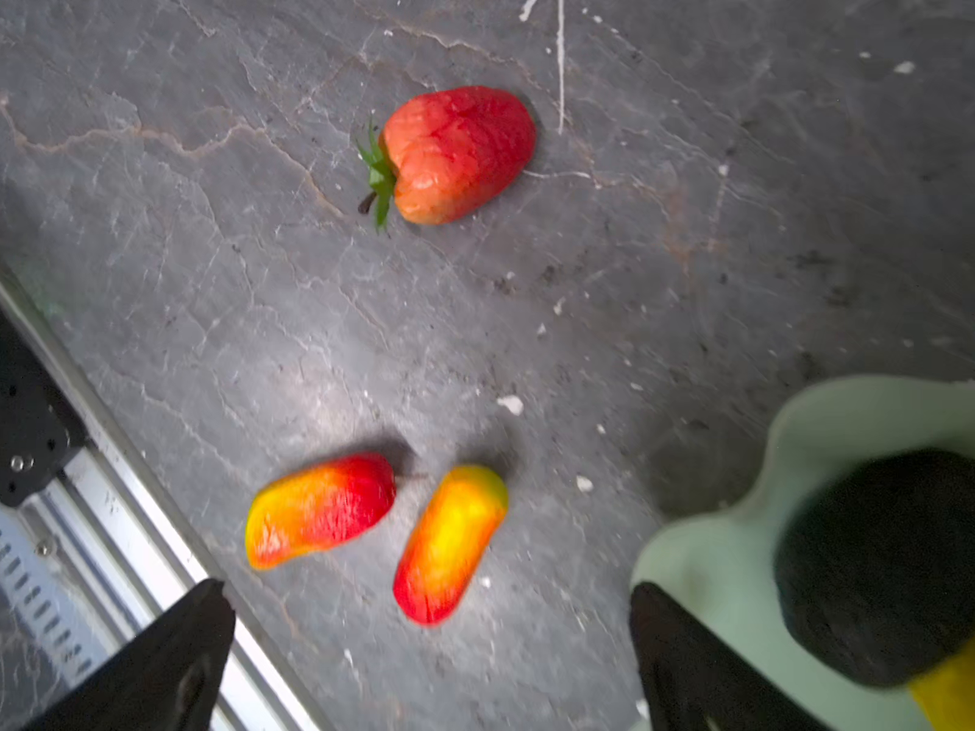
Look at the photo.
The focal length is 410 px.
Prompt: Edge to edge, how wide is the elongated fruit at column 450, row 543?
Response: About 3.3 cm

Prompt: Need depth of the elongated fruit at column 450, row 543 from the camera.
Response: About 18.6 cm

Prompt: So how far is the pale green fruit bowl at column 718, row 555 from the dark oval fruit at column 889, row 565?
Response: About 5.4 cm

